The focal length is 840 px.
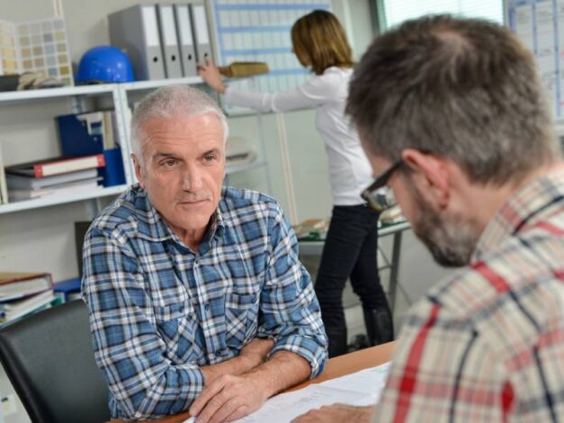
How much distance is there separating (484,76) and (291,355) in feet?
2.95

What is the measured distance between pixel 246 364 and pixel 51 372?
38cm

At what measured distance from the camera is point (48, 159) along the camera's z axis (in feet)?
11.1

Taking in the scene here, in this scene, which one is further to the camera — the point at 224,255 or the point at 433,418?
the point at 224,255

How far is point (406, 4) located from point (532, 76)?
4.03 metres

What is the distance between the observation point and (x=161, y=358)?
5.06 ft

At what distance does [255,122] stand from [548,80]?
144cm

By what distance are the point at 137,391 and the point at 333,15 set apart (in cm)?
225

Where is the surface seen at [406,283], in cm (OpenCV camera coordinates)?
(69, 40, 468)

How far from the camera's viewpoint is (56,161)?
3298 millimetres

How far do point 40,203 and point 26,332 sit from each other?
5.45ft

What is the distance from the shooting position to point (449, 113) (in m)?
0.80

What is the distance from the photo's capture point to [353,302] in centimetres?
460

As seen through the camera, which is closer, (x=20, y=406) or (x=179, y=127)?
(x=179, y=127)

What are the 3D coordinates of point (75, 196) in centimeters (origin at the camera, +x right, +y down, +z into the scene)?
(-82, -6, 331)

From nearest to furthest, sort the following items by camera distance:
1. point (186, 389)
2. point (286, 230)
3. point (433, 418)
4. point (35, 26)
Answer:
point (433, 418) < point (186, 389) < point (286, 230) < point (35, 26)

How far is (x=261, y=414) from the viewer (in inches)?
54.4

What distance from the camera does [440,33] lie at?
833mm

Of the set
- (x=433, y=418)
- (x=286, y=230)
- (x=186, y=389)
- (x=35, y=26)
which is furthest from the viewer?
(x=35, y=26)

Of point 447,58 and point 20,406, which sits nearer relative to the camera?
point 447,58

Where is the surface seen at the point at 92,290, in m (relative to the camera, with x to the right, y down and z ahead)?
(-0.35, 0.15, 1.56)

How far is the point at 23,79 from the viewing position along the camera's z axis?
10.5 feet

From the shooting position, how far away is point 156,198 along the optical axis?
1.69 m
